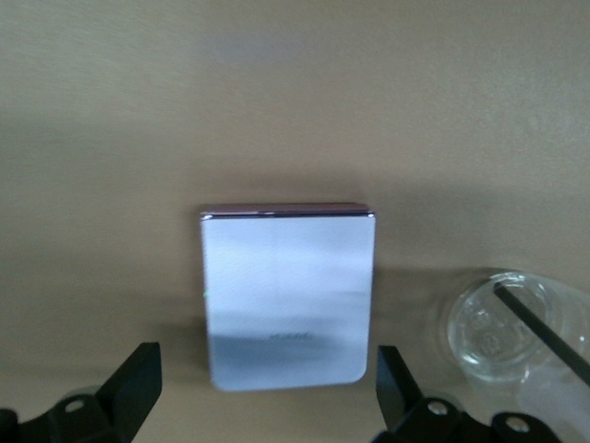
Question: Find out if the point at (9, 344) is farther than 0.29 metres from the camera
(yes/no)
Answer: no

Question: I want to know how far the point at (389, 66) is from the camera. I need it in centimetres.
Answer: roughly 16 centimetres

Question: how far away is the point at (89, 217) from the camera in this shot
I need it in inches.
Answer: roughly 7 inches

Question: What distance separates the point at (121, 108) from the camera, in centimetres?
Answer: roughly 16 centimetres

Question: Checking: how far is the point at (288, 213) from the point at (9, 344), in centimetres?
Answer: roughly 15 centimetres

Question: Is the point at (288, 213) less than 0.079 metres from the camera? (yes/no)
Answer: no

